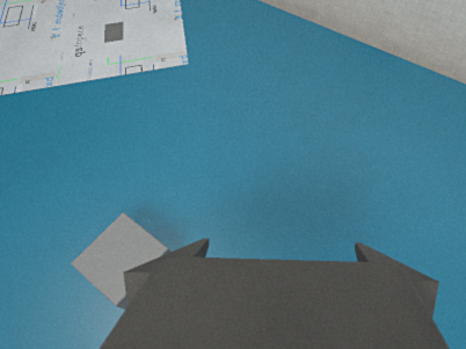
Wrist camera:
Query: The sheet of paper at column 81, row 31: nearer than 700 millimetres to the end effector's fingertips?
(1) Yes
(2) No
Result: 1
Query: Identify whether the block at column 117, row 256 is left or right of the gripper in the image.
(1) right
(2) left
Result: 2
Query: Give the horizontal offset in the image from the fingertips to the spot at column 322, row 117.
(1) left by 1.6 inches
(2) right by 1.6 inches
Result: 2
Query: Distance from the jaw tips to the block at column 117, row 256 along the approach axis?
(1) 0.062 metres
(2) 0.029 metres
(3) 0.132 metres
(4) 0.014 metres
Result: 1
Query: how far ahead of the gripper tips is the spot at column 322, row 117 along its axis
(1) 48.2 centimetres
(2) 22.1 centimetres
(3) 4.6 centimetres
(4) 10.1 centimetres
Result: 2
